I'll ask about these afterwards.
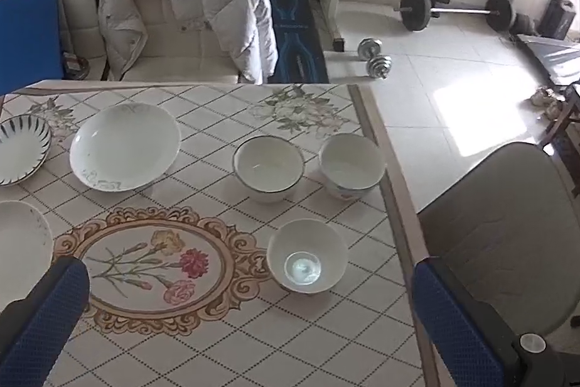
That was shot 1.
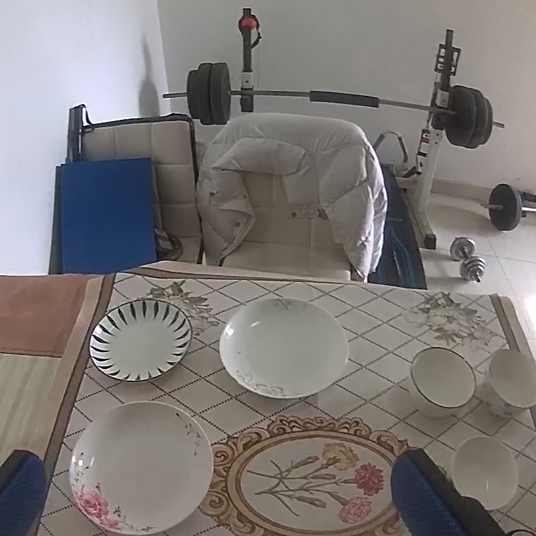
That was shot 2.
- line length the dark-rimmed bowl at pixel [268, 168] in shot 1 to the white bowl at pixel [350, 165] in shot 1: 0.14 m.
